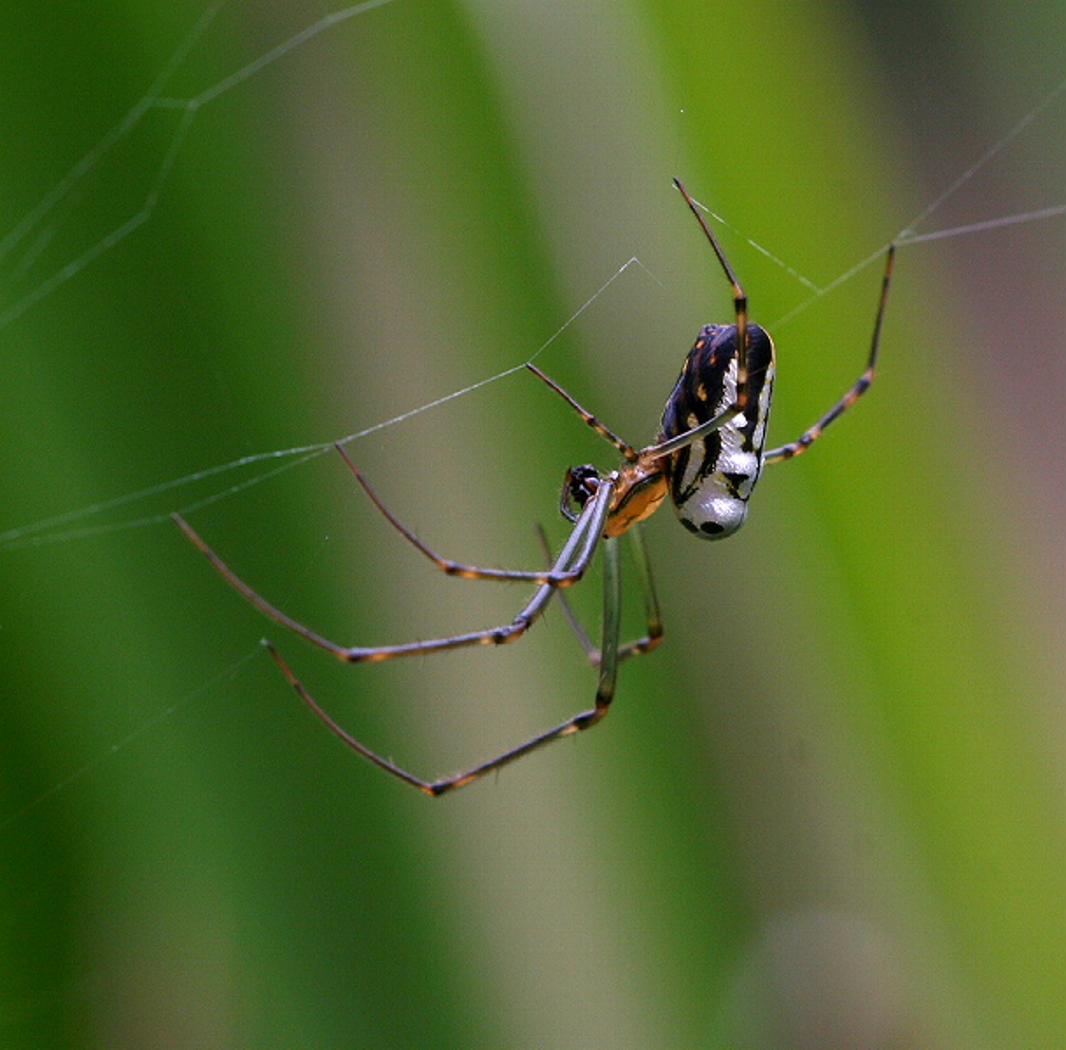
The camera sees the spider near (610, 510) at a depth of 0.075 meters.
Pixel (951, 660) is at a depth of 0.077 meters.
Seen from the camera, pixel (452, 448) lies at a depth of 0.070 meters.
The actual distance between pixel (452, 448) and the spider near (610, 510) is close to 0.009 meters.
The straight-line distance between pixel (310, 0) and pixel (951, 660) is 0.040 meters.
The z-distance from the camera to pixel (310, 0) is 0.066 meters.
